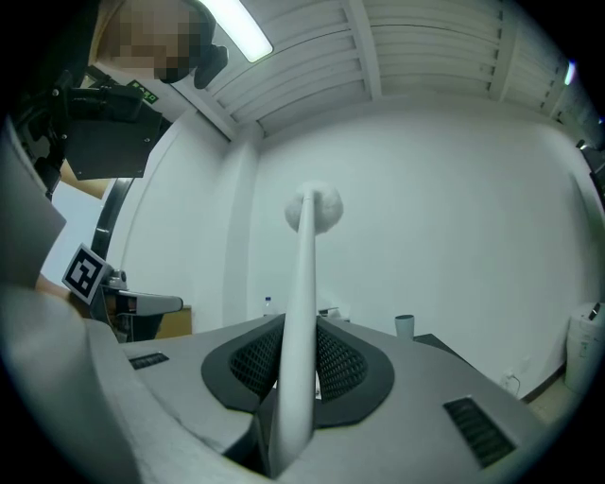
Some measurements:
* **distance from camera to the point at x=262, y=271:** 102 cm
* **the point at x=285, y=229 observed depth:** 106 cm
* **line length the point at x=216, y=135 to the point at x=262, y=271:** 179 cm
